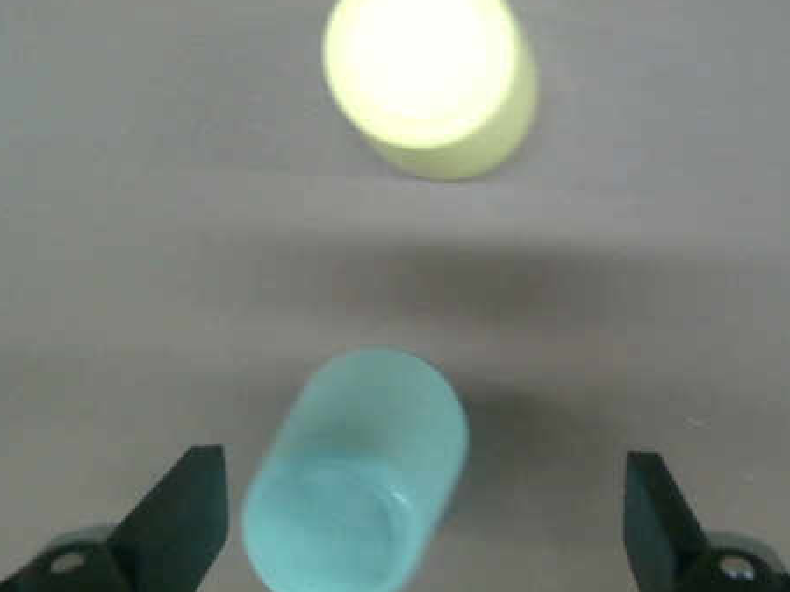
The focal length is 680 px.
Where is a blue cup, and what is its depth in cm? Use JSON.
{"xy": [350, 494], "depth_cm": 20.2}
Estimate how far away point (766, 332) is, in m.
0.28
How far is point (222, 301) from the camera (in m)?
0.29
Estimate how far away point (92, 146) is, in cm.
28.4
